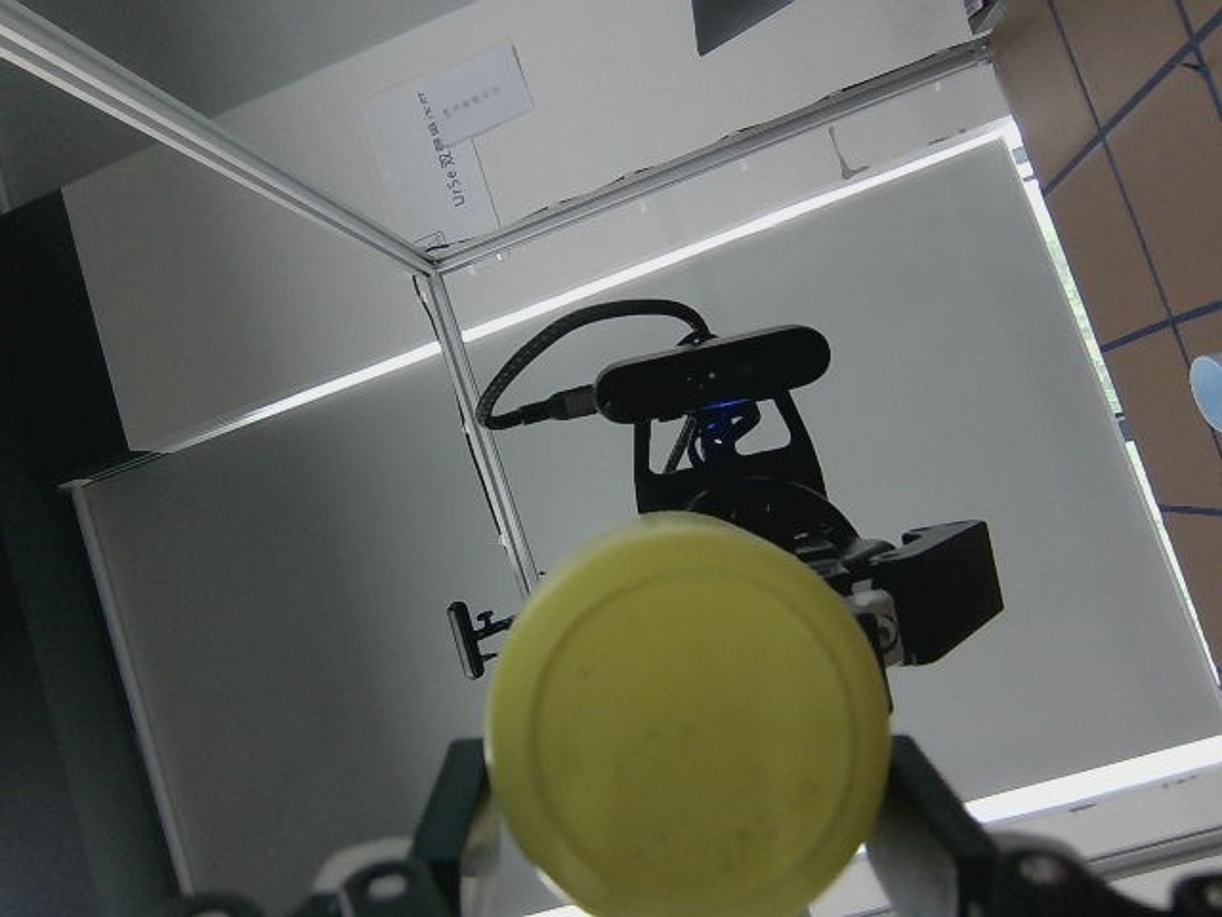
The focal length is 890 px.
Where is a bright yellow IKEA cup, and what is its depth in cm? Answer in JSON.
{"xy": [690, 744], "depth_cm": 14.7}
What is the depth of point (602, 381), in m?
0.331
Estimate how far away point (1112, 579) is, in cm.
223.5
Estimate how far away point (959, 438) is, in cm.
230.8
